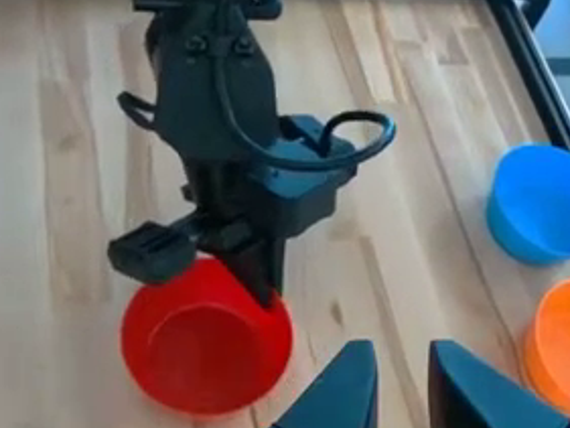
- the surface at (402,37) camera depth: 73 centimeters
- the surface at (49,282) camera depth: 52 centimeters
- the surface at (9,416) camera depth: 46 centimeters
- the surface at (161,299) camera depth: 50 centimeters
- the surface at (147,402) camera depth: 48 centimeters
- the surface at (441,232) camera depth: 60 centimeters
